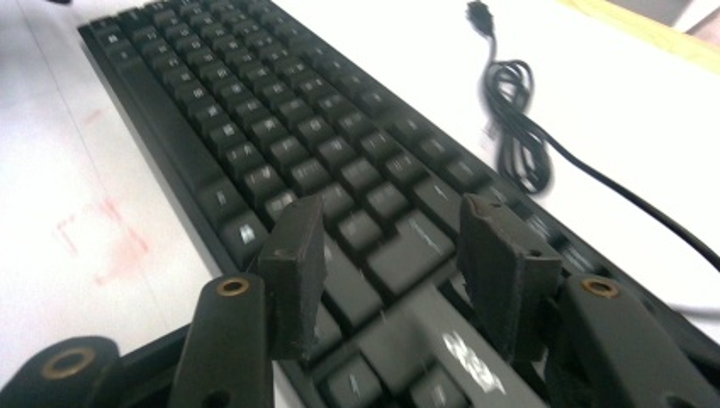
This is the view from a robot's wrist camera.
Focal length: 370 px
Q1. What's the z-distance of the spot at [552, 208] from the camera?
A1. Around 0.191 m.

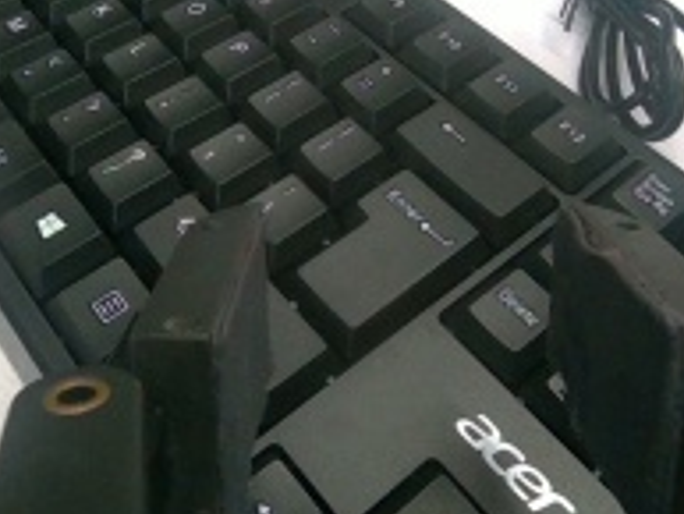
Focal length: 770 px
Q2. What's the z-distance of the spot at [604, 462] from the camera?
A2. Around 0.088 m.

